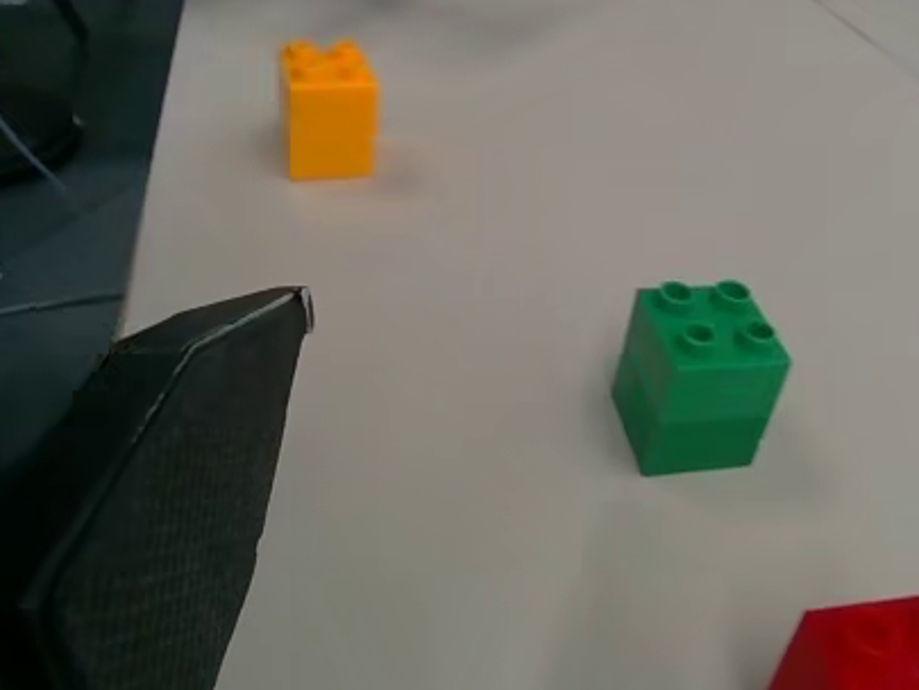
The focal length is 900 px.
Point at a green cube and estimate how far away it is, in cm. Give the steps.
Pixel: (704, 364)
Edges: (701, 287), (701, 468)
Size in pixels = 468 - 287 = 181 px
Actual size ≈ 4.5 cm
Distance = focal length · actual size / size in pixels = 900 · 4.5 / 181 = 22.4 cm
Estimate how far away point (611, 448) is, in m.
0.231
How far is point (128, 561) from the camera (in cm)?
6.0
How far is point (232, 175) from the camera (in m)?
0.312
